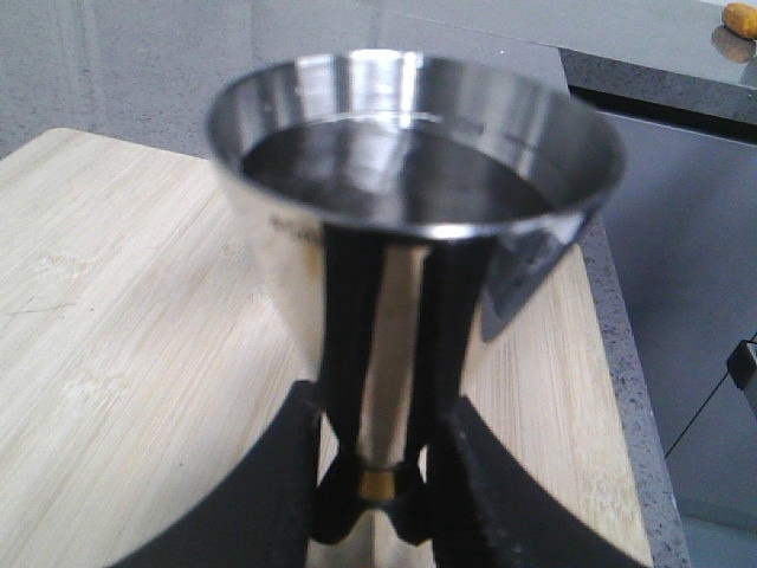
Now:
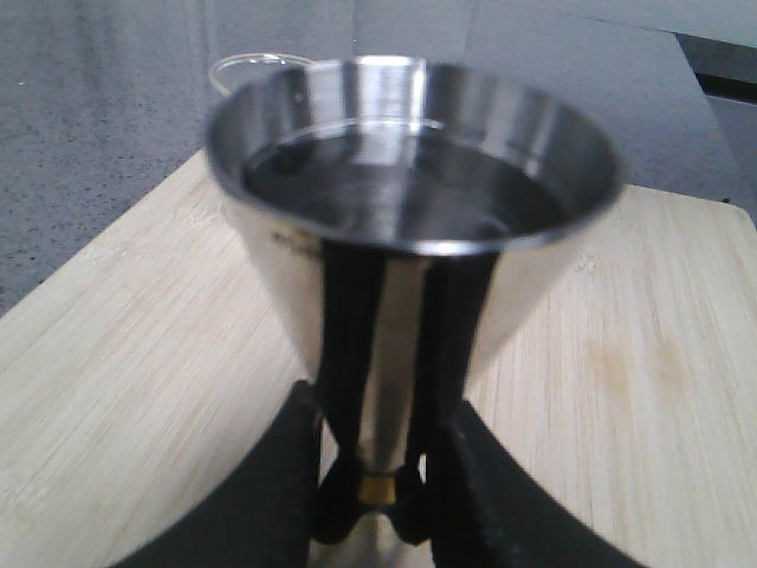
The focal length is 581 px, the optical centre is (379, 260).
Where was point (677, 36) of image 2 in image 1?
[560, 51]
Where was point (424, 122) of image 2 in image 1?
moved
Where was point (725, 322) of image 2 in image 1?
[529, 373]
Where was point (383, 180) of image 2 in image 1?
moved
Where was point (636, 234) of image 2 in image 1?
hidden
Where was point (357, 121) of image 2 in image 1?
moved
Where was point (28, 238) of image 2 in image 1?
out of view
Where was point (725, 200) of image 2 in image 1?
hidden
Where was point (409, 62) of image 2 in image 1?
moved
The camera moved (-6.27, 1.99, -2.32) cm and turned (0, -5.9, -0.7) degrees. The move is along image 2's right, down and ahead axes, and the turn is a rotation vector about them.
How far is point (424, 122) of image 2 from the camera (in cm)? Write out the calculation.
In image 1: it moved, so can't triangulate
Depth by eye ≈ 10.7 cm
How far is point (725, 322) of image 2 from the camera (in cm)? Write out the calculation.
In image 1: (529, 373)
Lens distortion: small
Corrected for the turn = (529, 373) rotated by (0, 5.9, 0.7) degrees = (593, 379)
Parallax in x = 593 - 725 = -132 px
Pixels from centre = 593 - 379 = 214 px
Depth = (focal length * move right - pixels from centre * move ahead) / parallax = (581 * (-6.27) - 214 * (-2.32)) / (-132) = (-3642.87 - (-496.48)) / (-132) = -3146.39 / (-132) = 23.8 cm
